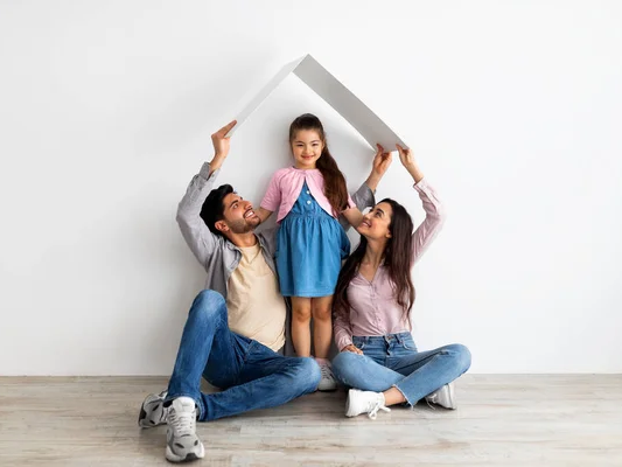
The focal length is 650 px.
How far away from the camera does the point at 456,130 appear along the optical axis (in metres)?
2.42

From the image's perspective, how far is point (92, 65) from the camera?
2.35m

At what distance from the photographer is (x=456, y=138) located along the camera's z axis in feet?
7.95

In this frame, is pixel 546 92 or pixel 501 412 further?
pixel 546 92

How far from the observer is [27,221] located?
2370 mm

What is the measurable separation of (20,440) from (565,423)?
1.54 m

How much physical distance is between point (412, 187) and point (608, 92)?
83 centimetres

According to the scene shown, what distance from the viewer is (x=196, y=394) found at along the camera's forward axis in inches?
71.3

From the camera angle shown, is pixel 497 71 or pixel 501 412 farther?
pixel 497 71

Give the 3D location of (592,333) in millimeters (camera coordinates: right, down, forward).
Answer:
(1083, 384, 2491)

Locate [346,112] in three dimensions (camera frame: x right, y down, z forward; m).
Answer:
(0.12, -0.43, 2.28)

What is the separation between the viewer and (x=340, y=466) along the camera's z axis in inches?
61.9

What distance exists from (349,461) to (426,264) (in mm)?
1016

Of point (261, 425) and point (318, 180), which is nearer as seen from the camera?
point (261, 425)

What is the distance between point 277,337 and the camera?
2.27m

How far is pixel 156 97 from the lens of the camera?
2366 mm

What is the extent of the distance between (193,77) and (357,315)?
3.46ft

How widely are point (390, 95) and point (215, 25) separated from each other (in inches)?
27.2

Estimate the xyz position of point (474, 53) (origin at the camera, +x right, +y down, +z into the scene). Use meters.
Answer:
(0.61, -0.67, 2.40)

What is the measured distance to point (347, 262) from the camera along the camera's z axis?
2.33 meters

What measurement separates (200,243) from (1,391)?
0.84 metres
